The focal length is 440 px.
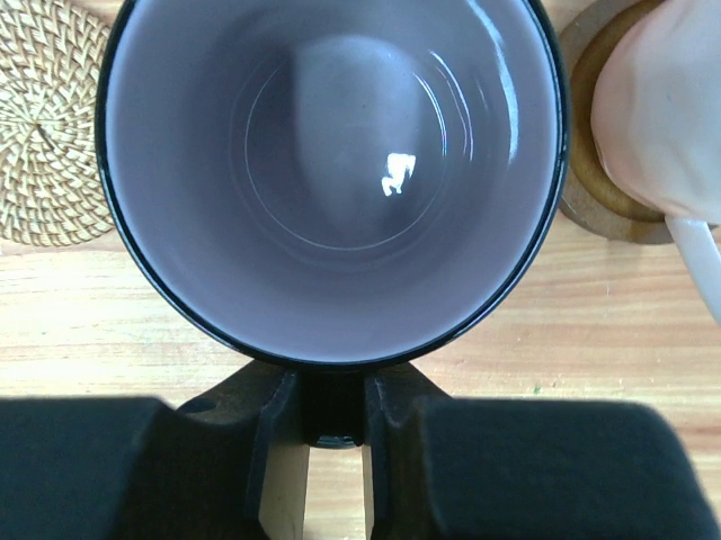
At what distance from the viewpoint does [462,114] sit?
11.2 cm

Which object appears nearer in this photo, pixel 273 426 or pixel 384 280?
pixel 273 426

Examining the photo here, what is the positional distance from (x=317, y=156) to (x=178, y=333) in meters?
0.12

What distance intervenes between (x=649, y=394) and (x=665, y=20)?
0.566 feet

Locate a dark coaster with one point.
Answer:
[597,208]

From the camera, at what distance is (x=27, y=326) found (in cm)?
20.1

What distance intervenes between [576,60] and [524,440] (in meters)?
0.19

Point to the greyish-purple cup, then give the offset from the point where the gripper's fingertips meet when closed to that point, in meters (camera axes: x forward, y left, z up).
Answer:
(338,169), offset (-0.009, 0.000, 0.051)

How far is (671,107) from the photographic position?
0.13 meters

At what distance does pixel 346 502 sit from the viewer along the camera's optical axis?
227 mm

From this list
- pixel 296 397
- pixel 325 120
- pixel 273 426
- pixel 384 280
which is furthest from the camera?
pixel 325 120

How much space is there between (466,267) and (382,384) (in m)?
0.03

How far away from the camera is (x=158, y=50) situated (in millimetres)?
88

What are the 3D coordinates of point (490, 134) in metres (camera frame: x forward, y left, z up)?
(0.103, -0.032, 0.031)

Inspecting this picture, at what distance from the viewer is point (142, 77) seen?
8.8 cm

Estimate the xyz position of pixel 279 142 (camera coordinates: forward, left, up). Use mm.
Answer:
(136, 24, 39)

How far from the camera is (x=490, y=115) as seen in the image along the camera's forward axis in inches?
3.99

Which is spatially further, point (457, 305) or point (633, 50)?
point (633, 50)

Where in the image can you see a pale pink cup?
(665, 113)

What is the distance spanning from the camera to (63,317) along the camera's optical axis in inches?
7.89
